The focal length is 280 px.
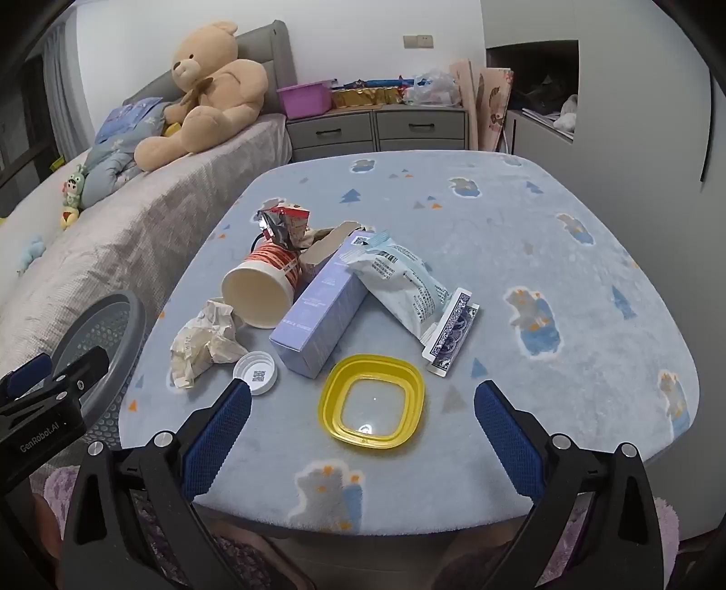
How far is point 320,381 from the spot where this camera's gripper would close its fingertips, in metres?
0.10

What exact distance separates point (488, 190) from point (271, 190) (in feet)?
1.37

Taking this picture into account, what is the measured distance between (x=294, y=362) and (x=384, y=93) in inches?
61.48

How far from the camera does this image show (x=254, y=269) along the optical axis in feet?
0.73

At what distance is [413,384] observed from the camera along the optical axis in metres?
0.20

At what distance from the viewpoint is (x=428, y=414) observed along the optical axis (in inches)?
7.53

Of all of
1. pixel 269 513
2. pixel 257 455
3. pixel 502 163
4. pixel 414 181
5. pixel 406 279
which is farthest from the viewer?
pixel 502 163

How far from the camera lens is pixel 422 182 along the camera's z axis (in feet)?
1.50

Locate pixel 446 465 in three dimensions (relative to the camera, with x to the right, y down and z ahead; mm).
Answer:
(57, 111, 163)

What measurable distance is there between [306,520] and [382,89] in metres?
1.68

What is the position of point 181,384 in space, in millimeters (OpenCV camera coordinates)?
(-165, 73, 207)

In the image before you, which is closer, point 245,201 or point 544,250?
point 544,250

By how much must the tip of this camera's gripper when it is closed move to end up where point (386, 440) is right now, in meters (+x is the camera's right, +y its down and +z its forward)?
(0.015, 0.059, 0.048)

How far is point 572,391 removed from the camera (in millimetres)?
178

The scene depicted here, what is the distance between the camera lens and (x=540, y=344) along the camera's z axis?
215mm

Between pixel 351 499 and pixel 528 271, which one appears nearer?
pixel 351 499

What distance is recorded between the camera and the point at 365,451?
0.583ft

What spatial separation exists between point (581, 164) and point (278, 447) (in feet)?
3.11

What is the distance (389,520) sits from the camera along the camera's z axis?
0.14 m

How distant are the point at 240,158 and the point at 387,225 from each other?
2.791 feet

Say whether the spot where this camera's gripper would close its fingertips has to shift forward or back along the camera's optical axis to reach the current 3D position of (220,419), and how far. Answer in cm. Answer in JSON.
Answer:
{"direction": "back", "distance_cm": 5.0}

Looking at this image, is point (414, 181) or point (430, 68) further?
point (430, 68)

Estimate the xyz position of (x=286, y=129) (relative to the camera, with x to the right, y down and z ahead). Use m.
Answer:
(-0.402, -0.910, 1.211)

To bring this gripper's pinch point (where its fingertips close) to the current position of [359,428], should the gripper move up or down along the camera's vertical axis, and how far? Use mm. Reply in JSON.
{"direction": "down", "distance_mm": 55}

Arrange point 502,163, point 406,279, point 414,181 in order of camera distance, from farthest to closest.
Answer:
point 502,163, point 414,181, point 406,279

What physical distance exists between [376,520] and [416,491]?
33mm

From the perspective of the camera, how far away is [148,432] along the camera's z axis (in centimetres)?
19.0
